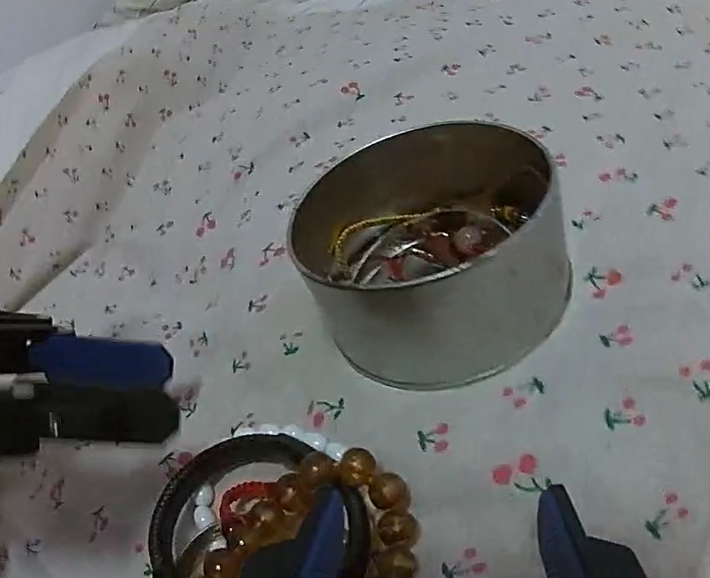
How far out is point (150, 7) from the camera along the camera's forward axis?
697 millimetres

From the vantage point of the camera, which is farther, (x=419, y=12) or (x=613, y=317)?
(x=419, y=12)

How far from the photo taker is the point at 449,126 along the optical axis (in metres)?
0.215

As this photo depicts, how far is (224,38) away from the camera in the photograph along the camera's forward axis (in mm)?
575

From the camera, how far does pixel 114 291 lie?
0.349m

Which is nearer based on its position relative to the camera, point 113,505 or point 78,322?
point 113,505

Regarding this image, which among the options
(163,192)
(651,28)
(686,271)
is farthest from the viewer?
(163,192)

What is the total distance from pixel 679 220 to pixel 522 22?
268mm

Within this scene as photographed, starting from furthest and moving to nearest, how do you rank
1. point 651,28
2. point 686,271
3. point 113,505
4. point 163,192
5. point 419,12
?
point 419,12
point 163,192
point 651,28
point 113,505
point 686,271

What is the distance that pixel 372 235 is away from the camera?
0.226 metres

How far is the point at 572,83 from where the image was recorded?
29.2 cm

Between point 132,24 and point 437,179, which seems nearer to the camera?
point 437,179

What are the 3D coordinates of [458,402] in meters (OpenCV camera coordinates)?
(0.034, 0.037, 0.173)

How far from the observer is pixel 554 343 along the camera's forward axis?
172 mm

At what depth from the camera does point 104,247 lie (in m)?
0.395

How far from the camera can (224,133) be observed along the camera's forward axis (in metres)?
0.405

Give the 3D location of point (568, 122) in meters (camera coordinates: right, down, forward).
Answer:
(0.110, -0.092, 0.263)

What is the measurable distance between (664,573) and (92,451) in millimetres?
235

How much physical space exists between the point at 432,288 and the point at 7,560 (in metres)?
0.230

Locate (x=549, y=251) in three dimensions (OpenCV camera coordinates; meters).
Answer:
(0.061, -0.013, 0.162)

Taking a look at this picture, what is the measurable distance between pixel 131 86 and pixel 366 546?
49.7 centimetres

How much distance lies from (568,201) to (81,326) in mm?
306

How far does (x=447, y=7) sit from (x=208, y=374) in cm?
42.0
